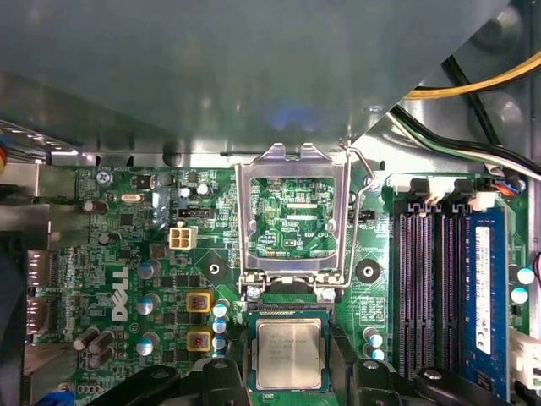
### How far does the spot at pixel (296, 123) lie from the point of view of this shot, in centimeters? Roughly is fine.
The camera is 12 centimeters from the spot at pixel (296, 123).

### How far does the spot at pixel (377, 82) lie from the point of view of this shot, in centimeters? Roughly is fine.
The camera is 8 centimeters from the spot at pixel (377, 82).

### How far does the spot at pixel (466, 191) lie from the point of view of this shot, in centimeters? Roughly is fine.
The camera is 15 centimeters from the spot at pixel (466, 191).

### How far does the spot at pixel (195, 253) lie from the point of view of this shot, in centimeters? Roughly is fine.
The camera is 16 centimeters from the spot at pixel (195, 253).

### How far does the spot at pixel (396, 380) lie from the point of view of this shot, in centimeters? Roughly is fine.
The camera is 10 centimeters from the spot at pixel (396, 380).

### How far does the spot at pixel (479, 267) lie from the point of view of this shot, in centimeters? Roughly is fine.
The camera is 15 centimeters from the spot at pixel (479, 267).

